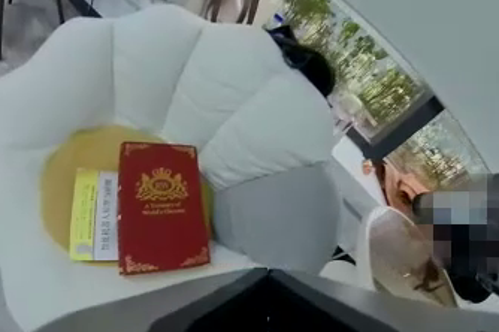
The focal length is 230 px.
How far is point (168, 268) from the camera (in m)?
0.391
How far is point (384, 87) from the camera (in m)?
0.972
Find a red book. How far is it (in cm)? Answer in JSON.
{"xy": [163, 232], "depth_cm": 41.0}
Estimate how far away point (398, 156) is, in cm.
108.5
